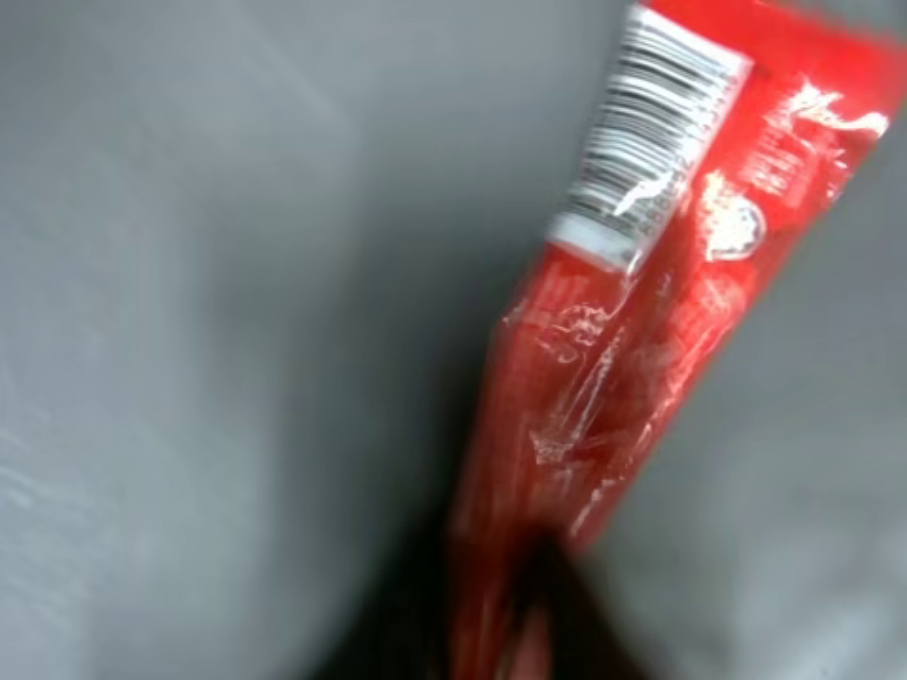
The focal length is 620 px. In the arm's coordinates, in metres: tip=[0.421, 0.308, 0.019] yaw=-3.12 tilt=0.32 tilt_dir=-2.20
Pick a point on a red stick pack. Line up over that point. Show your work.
Red stick pack: at (754, 97)
Spot straight below the gripper: (478, 558)
Error right in the picture ≈ 0.043 m
Error up in the picture ≈ 0.070 m
Picture right, in the arm's axes = (cos(yaw), sin(yaw)) = (cos(-3.12), sin(-3.12)) = (-1.000, -0.022)
Picture up, in the arm's axes = (-sin(yaw), cos(yaw)) = (0.022, -1.000)
Move = error right * picture right + error up * picture up = 0.043 * (-1.000, -0.022) + 0.070 * (0.022, -1.000) = (-0.041, -0.071) m
New position = tip + move = (0.421, 0.308) + (-0.041, -0.071) = (0.380, 0.237) m
Distance to move = sqrt((-0.041)^2 + (-0.071)^2) = 0.082 m
Lined up already (within 0.02 m)? 0.082 >= 0.02, so no
